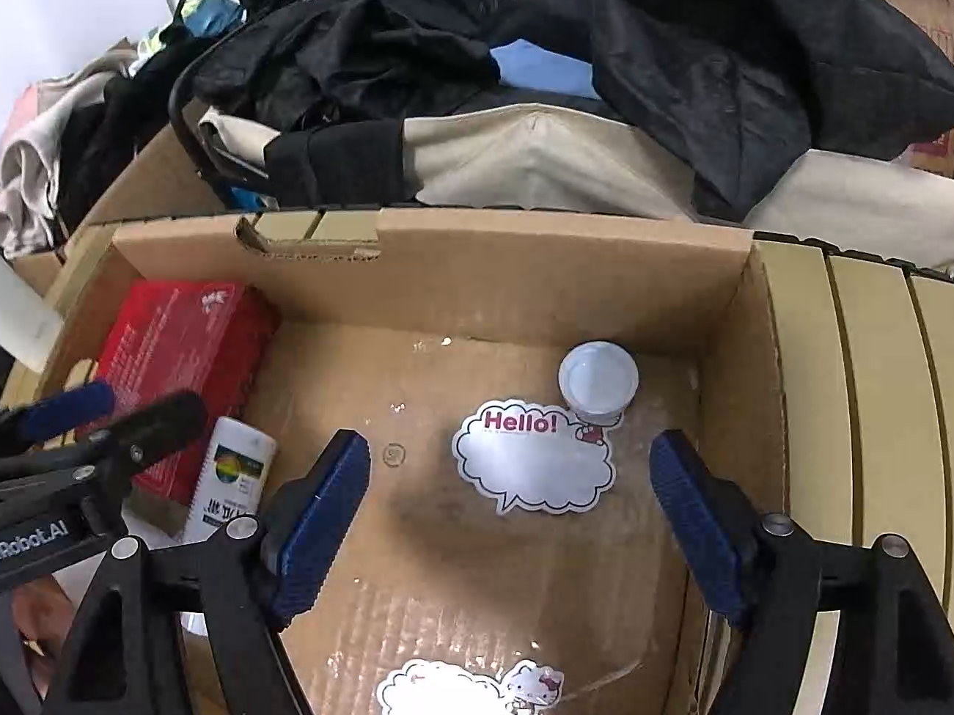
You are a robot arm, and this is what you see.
the white lid width (mm) = 30
depth at the white bottle (mm) = 143
3D dist the white lid located at (597, 384) to the red box located at (174, 346) (mm) = 192
the white bottle located at (232, 477) → the shallow cardboard box located at (518, 257) length (mm) = 137
farther one between the shallow cardboard box located at (518, 257) and the red box located at (174, 346) = red box
